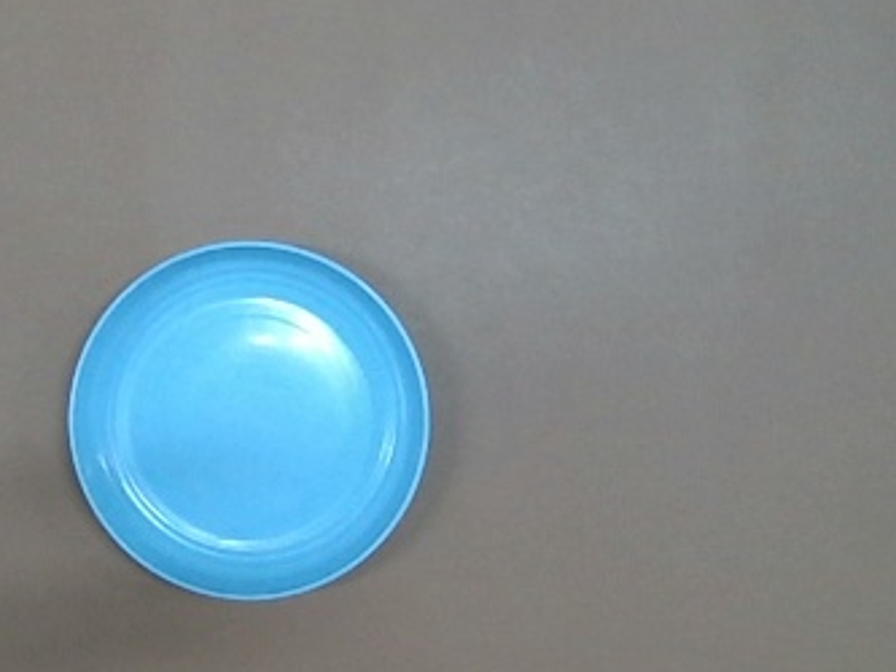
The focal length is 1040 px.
Q: Would a ruler show the blue plate as wider than 5.1 inches? Reply YES or NO.
A: YES.
Q: In this picture, how far from the camera is the blue plate?
A: ~23.1 inches.
